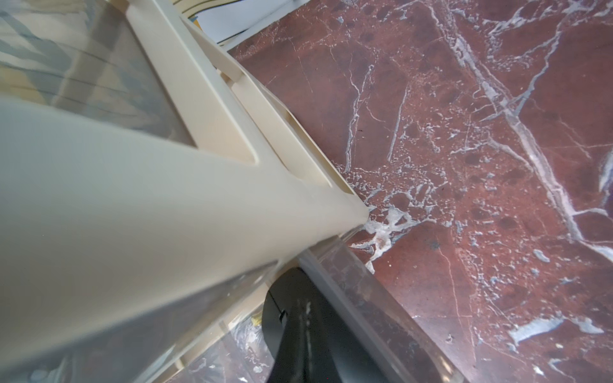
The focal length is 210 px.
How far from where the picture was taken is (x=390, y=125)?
0.690 ft

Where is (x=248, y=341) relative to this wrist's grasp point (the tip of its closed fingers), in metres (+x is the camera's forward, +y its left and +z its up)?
(0.164, 0.064, -0.122)

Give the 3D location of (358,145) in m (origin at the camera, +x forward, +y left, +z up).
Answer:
(0.222, -0.059, 0.041)

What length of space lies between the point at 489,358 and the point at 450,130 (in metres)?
0.17

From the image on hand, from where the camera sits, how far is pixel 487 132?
0.18 meters

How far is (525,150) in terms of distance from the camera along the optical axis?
16.7 centimetres

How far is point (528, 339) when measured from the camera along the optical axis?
15.8 centimetres

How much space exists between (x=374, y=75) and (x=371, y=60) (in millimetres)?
16

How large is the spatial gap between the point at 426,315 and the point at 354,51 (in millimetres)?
249

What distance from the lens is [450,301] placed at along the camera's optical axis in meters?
0.18

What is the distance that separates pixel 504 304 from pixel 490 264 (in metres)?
0.03

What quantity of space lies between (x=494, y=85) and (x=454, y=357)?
0.21 metres

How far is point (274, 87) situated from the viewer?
273mm

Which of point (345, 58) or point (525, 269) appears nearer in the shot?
point (525, 269)

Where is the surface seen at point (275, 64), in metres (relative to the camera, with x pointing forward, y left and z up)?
(0.275, 0.032, 0.147)

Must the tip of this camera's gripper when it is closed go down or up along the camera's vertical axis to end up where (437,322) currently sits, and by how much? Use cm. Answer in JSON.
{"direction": "down", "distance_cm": 5.5}

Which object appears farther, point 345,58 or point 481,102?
point 345,58

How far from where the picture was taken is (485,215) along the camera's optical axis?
6.85 inches

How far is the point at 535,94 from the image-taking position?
0.17 m

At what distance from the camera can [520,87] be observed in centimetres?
17.1

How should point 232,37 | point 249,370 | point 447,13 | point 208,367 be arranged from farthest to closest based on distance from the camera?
1. point 232,37
2. point 208,367
3. point 249,370
4. point 447,13

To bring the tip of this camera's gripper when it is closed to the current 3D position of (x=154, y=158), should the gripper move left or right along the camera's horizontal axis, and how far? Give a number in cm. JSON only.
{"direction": "left", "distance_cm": 3.3}

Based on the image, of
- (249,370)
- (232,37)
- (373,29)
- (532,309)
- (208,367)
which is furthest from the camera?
(232,37)

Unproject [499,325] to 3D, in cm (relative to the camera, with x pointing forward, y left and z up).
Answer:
(16.5, -15.3, -9.8)

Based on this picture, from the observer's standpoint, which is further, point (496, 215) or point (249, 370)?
point (249, 370)

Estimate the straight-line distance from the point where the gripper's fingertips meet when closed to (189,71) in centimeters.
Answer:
10.2

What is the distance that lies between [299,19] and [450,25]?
164 millimetres
